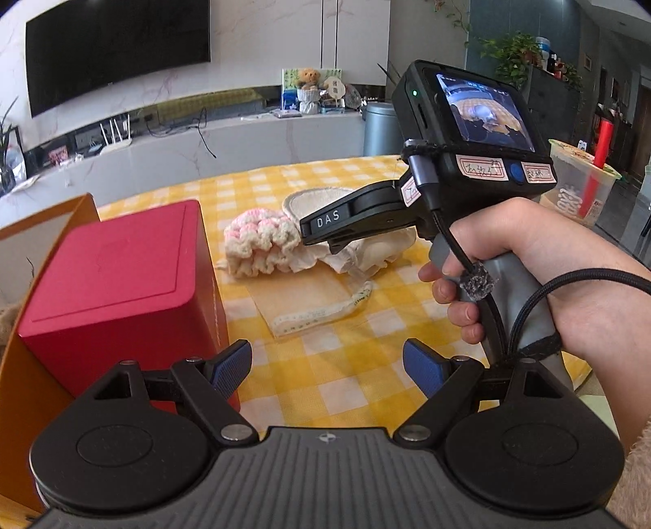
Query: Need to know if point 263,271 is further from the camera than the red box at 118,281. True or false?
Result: true
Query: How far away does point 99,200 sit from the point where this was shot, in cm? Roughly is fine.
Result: 128 cm
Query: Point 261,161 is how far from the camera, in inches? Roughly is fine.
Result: 61 in
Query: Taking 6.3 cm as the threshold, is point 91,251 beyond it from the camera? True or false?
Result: true
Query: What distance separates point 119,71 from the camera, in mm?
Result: 1032 mm
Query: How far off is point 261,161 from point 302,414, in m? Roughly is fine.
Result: 1.56 m
